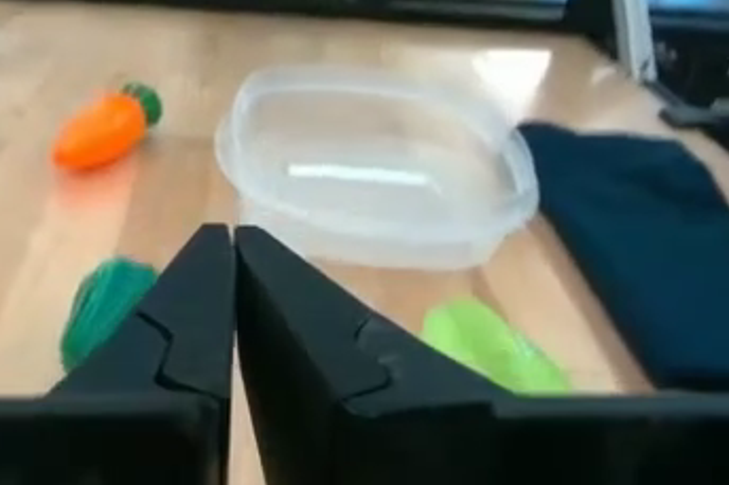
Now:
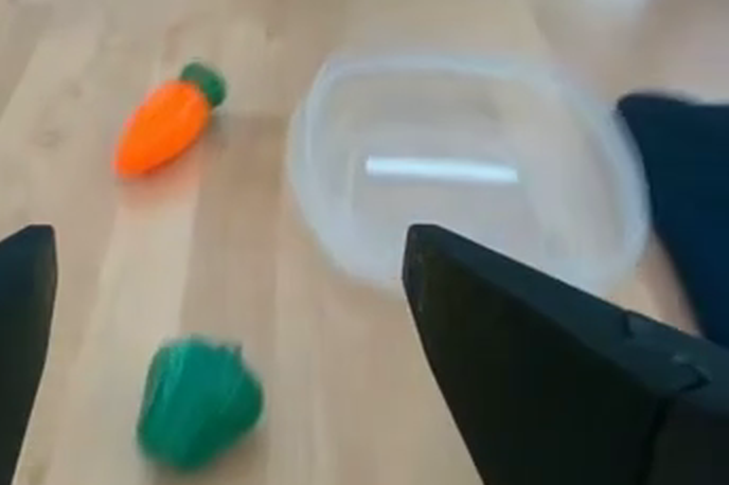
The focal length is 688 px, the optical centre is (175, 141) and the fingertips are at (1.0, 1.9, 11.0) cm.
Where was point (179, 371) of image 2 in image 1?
[107, 281]
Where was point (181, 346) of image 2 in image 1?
[108, 265]
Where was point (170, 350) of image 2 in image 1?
[98, 270]
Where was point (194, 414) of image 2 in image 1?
[119, 314]
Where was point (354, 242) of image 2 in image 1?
[281, 219]
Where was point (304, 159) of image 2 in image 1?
[232, 150]
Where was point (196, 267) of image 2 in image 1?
[127, 243]
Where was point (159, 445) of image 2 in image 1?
[83, 346]
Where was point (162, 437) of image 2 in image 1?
[87, 336]
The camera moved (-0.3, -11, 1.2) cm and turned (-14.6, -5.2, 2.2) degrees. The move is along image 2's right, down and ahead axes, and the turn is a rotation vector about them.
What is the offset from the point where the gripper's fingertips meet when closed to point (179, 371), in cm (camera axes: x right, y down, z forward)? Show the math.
Same point in image 1: (107, 281)
Lens distortion: small
Without the rotation = (107, 281) rotated by (14.6, 5.2, -2.2) degrees = (173, 105)
Parallax in y = 105 - 371 = -266 px
Pixels from centre = 105 - 141 = -36 px
Depth = (focal length * move down - pixels from centre * move ahead) / parallax = (688 * (-11) - (-36) * 1.2) / (-266) = (-7568 - (-43.2)) / (-266) = -7524.8 / (-266) = 28.3 cm
Right of the camera = (x - centre x) * depth / focal length = (179 - 175) * 28.3 / 688 = 0.2 cm
Down from the camera = (y - centre y) * depth / focal length = (371 - 141) * 28.3 / 688 = 9.5 cm
From the fingertips = (right, down, depth) - fingertips = (0.2, 9.5, 28.3) - (1.0, 1.9, 11.0) = (-0.8, 7.6, 17.3) cm
Between the fingers? no
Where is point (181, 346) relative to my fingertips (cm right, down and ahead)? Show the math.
Same point in image 1: (108, 265)
Lens distortion: small
Without the rotation = (108, 265) rotated by (14.6, 5.2, -2.2) degrees = (173, 89)
Parallax in y = 89 - 346 = -257 px
Pixels from centre = 89 - 141 = -52 px
Depth = (focal length * move down - pixels from centre * move ahead) / parallax = (688 * (-11) - (-52) * 1.2) / (-257) = (-7568 - (-62.4)) / (-257) = -7505.6 / (-257) = 29.2 cm
Right of the camera = (x - centre x) * depth / focal length = (181 - 175) * 29.2 / 688 = 0.3 cm
Down from the camera = (y - centre y) * depth / focal length = (346 - 141) * 29.2 / 688 = 8.7 cm
From the fingertips = (right, down, depth) - fingertips = (0.3, 8.7, 29.2) - (1.0, 1.9, 11.0) = (-0.7, 6.8, 18.2) cm
Between the fingers? no
